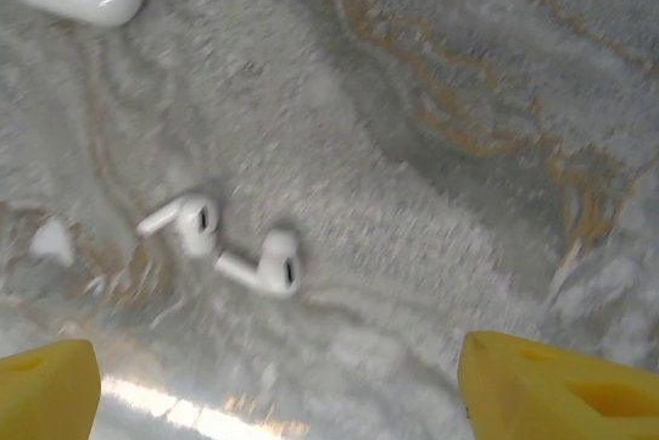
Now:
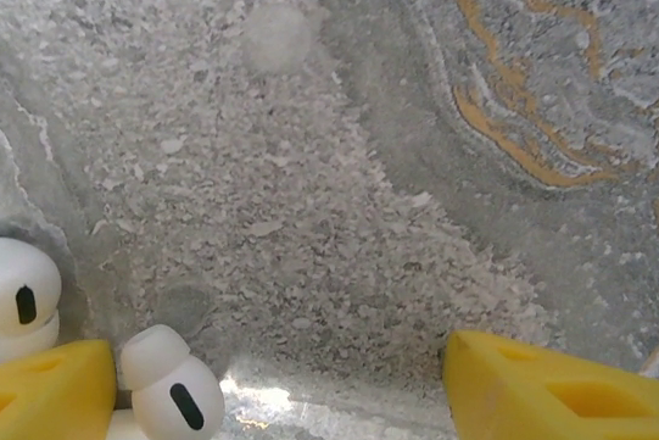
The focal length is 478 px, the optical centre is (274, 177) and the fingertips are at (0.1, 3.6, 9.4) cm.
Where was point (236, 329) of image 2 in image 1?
[307, 243]
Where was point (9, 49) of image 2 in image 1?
[199, 106]
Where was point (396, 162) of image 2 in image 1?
[387, 146]
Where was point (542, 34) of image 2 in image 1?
[459, 74]
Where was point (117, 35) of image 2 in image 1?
[247, 96]
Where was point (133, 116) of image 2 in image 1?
[254, 132]
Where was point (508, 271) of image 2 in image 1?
[460, 204]
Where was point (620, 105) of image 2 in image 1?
[511, 106]
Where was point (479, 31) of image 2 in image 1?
[424, 76]
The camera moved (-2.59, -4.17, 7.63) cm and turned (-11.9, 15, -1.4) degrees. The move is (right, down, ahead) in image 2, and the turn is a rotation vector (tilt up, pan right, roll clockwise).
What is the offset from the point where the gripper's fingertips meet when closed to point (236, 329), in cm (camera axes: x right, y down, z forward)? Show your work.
In image 1: (307, 243)
Lens distortion: small
With the camera's turn undone = (307, 243) rotated by (11.9, -15, 1.4) degrees = (180, 142)
Disparity in y = 142 - 329 = -187 px
Pixels from centre = 142 - 177 = -35 px
Depth = (focal length × move down - pixels from centre × move ahead) / disparity = (478 × (-4.17) - (-35) × 7.63) / (-187) = (-1993.26 - (-267.05)) / (-187) = -1726.21 / (-187) = 9.2 cm
Right of the camera = (x - centre x) × depth / focal length = (236 - 274) × 9.2 / 478 = -0.7 cm
Down from the camera = (y - centre y) × depth / focal length = (329 - 177) × 9.2 / 478 = 2.9 cm
Offset = (right, down, depth) - fingertips = (-0.7, 2.9, 9.2) - (0.1, 3.6, 9.4) = (-0.8, -0.7, -0.2) cm
Would closing now pinch that exact spot? yes
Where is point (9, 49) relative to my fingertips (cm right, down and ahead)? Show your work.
In image 1: (199, 106)
Lens distortion: small
With the camera's turn undone = (199, 106) rotated by (11.9, -15, 1.4) degrees = (56, -15)
Disparity in y = -15 - 49 = -64 px
Pixels from centre = -15 - 177 = -192 px
Depth = (focal length × move down - pixels from centre × move ahead) / disparity = (478 × (-4.17) - (-192) × 7.63) / (-64) = (-1993.26 - (-1464.96)) / (-64) = -528.3 / (-64) = 8.3 cm
Right of the camera = (x - centre x) × depth / focal length = (9 - 274) × 8.3 / 478 = -4.6 cm
Down from the camera = (y - centre y) × depth / focal length = (49 - 177) × 8.3 / 478 = -2.2 cm
Offset = (right, down, depth) - fingertips = (-4.6, -2.2, 8.3) - (0.1, 3.6, 9.4) = (-4.7, -5.8, -1.1) cm
Would closing now pinch that exact spot? no
